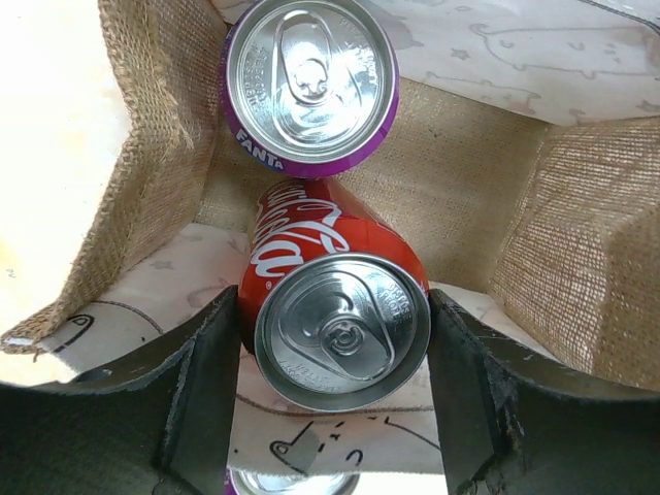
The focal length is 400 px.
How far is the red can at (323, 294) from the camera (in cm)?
11.8
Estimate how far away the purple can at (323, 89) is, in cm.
12.4
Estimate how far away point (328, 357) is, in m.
0.120
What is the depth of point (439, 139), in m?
0.247
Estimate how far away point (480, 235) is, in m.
0.263
